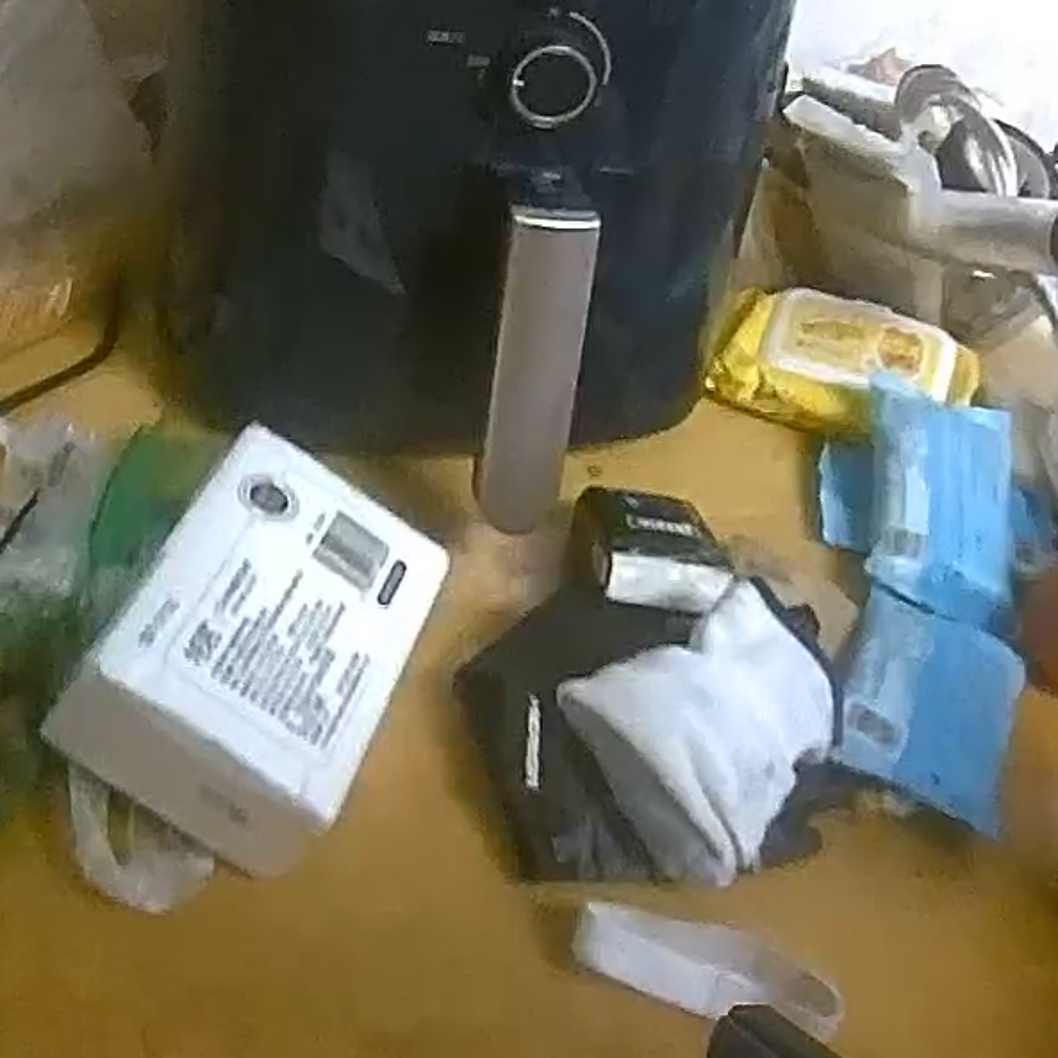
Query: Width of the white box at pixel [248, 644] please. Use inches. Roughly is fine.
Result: 3 in
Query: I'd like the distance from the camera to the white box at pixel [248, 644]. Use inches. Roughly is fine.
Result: 15 in
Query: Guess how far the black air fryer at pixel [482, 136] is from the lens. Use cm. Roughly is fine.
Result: 43 cm
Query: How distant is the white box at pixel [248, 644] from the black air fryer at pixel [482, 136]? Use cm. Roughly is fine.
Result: 20 cm
